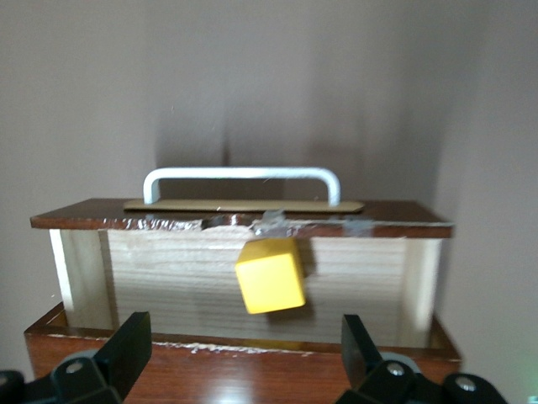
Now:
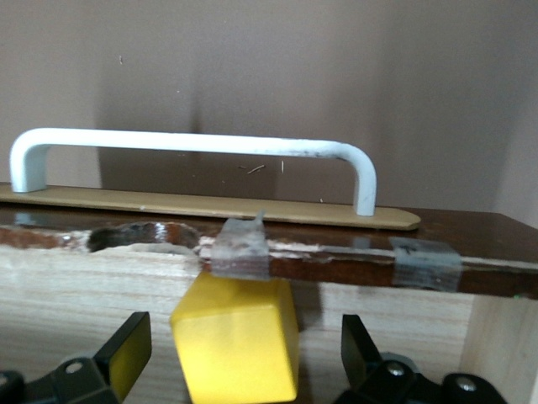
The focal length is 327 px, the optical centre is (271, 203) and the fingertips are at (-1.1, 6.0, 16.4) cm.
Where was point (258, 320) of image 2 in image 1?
[281, 262]
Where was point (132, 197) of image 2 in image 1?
[208, 203]
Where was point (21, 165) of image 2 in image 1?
[149, 189]
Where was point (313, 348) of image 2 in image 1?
[313, 287]
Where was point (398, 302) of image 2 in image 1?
[361, 255]
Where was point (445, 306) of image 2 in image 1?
[389, 256]
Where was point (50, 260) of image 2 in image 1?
[151, 244]
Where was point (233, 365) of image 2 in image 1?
[269, 288]
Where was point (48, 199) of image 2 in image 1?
[166, 206]
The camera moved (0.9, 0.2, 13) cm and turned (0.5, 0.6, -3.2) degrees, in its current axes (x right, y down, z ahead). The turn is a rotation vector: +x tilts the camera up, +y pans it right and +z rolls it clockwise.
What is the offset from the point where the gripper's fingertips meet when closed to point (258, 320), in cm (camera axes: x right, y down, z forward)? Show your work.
Match in image 1: (281, 262)
Lens distortion: small
Without the rotation = (281, 262) rotated by (-0.5, -0.6, 3.2) degrees = (274, 265)
Shift in y = 265 - 320 = -55 px
Pixels from centre = 265 - 203 = 62 px
Depth = (focal length * move down - pixels from centre * move ahead) / shift = (327 * 0.2 - 62 * 13) / (-55) = (65.4 - 806) / (-55) = -740.6 / (-55) = 13.5 cm
Right of the camera = (x - centre x) * depth / focal length = (258 - 271) * 13.5 / 327 = -0.5 cm
Down from the camera = (y - centre y) * depth / focal length = (320 - 203) * 13.5 / 327 = 4.8 cm
Offset = (right, down, depth) - fingertips = (-0.5, 4.8, 13.5) - (-1.1, 6.0, 16.4) = (0.6, -1.2, -2.9) cm
Between the fingers? maybe
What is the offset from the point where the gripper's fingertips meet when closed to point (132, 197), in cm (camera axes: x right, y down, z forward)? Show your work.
Match in image 1: (208, 203)
Lens distortion: small
Without the rotation = (208, 203) rotated by (-0.5, -0.6, 3.2) degrees = (204, 202)
Shift in x = 204 - 132 = 72 px
Pixels from centre = 204 - 271 = -67 px
Depth = (focal length * move right - pixels from centre * move ahead) / shift = (327 * 0.9 - (-67) * 13) / 72 = (294.3 - (-871)) / 72 = 1165.3 / 72 = 16.2 cm
Right of the camera = (x - centre x) * depth / focal length = (132 - 271) * 16.2 / 327 = -6.9 cm
Down from the camera = (y - centre y) * depth / focal length = (197 - 203) * 16.2 / 327 = -0.3 cm
Offset = (right, down, depth) - fingertips = (-6.9, -0.3, 16.2) - (-1.1, 6.0, 16.4) = (-5.8, -6.3, -0.2) cm
Between the fingers? no
